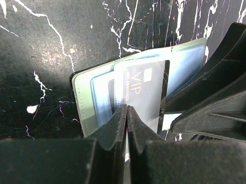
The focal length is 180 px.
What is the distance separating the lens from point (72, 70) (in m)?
0.118

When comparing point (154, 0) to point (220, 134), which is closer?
point (154, 0)

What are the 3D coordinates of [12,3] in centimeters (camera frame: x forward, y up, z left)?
(8.4, 4.2, 5.3)

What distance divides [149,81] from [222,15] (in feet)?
0.591

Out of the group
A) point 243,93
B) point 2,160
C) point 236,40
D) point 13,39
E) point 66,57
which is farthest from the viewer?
point 236,40

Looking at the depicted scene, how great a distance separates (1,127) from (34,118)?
0.058ft

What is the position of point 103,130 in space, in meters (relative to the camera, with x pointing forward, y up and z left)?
(0.090, -0.019, 0.010)

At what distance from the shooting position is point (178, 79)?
18.7 cm

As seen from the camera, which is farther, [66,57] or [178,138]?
[178,138]

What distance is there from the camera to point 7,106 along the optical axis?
99 mm

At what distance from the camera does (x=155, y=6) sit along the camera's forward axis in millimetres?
150

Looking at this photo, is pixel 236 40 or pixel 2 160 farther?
pixel 236 40

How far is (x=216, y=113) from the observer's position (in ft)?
0.530

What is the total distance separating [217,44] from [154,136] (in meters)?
0.248

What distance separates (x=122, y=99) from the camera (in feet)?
0.486

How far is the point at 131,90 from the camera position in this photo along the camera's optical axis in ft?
0.492

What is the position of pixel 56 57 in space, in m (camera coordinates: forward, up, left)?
(0.108, 0.021, 0.040)

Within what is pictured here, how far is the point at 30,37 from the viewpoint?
0.311ft

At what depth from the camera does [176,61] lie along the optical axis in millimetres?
174

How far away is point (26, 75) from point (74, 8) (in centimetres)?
4.8

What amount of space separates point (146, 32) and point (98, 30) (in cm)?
5.1

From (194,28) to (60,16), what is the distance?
0.164m

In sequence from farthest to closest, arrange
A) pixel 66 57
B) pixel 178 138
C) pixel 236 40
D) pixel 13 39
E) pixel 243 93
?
1. pixel 178 138
2. pixel 236 40
3. pixel 243 93
4. pixel 66 57
5. pixel 13 39
